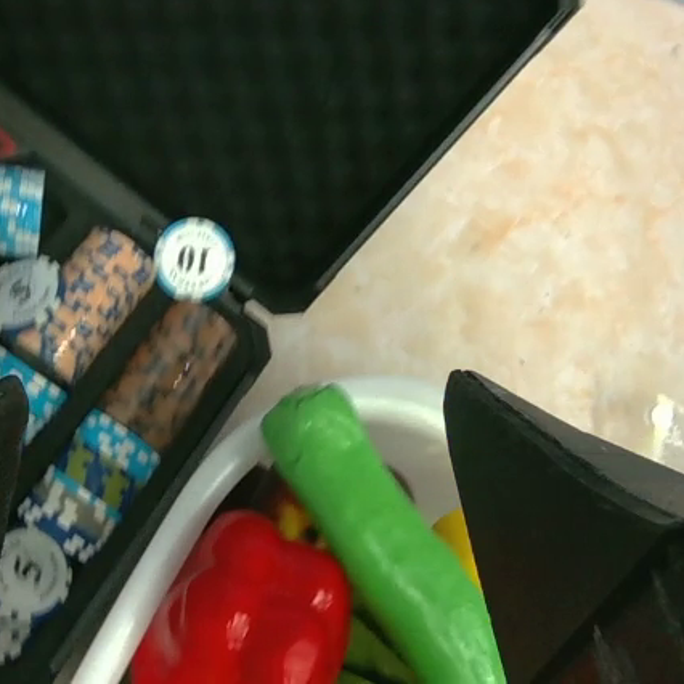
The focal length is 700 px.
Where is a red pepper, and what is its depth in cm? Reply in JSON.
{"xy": [249, 627], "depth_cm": 19.6}
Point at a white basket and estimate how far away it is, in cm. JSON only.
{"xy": [395, 402], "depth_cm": 25.6}
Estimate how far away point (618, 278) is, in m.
0.519
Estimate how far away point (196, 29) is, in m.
0.336
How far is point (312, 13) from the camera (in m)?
0.327
